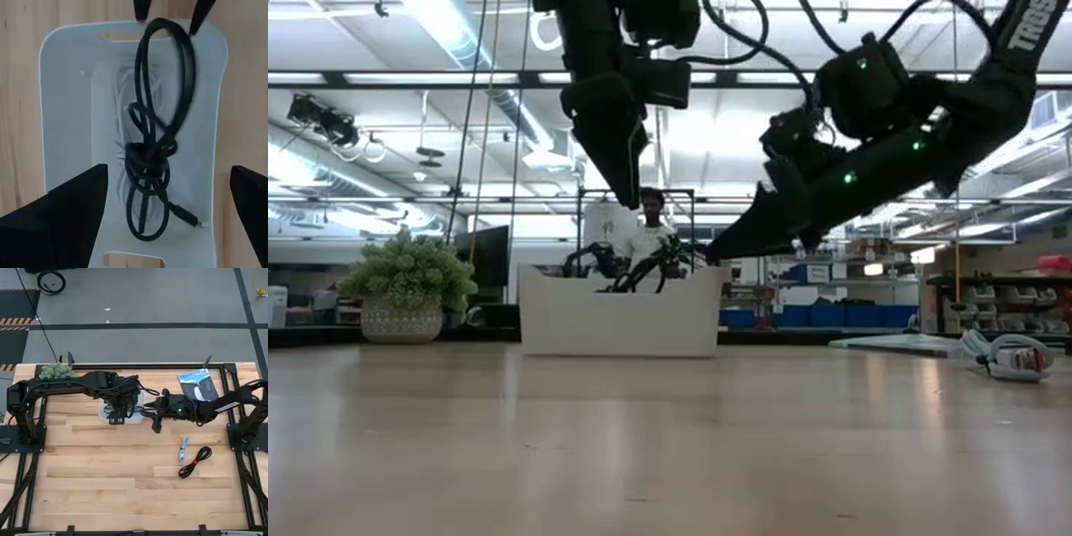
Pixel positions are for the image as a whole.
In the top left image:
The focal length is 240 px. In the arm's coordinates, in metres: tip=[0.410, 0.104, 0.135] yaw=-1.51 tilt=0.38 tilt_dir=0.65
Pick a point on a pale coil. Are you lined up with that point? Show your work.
Pale coil: at (123, 95)
Where the gripper would land: (192, 150)
Gap right in the image ~ -0.070 m
Gap up in the image ~ 0.055 m
Image right, in the arm's axes = (cos(yaw), sin(yaw)) = (cos(-1.51), sin(-1.51)) = (0.061, -0.998)
Image up, in the arm's axes = (-sin(yaw), cos(yaw)) = (0.998, 0.061)
Move = gap right * image right + gap up * image up = -0.070 * (0.061, -0.998) + 0.055 * (0.998, 0.061) = (0.051, 0.073) m
Goal = tip + move = (0.410, 0.104) + (0.051, 0.073) = (0.461, 0.177) m
Distance to move = sqrt(0.051**2 + 0.073**2) = 0.089 m
Lined up (within 0.02 m)? 0.089 >= 0.02, so no
